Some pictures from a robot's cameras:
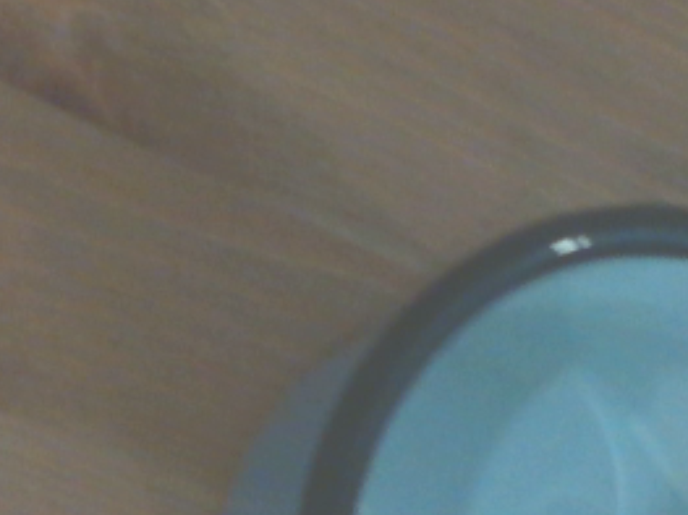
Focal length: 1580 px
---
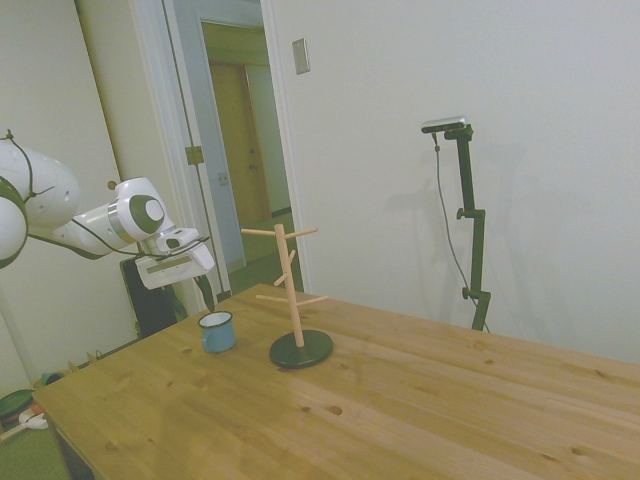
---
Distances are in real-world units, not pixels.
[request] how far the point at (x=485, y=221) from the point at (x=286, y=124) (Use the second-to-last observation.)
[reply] 0.037 meters
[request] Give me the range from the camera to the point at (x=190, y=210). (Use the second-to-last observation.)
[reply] 0.251 meters
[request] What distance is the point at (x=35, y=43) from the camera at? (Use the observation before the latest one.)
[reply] 0.248 meters
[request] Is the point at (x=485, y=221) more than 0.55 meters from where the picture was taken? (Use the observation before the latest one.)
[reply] no
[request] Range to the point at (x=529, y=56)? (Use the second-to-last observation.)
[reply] 0.268 meters
